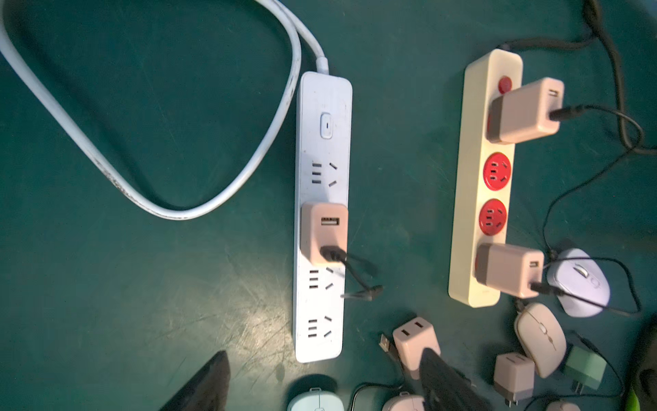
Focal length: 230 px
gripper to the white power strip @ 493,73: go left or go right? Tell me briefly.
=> Going by the photo, right.
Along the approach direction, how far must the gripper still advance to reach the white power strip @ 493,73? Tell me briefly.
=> Around 199 mm forward.
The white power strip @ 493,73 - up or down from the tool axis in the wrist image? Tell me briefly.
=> Up, in the image.
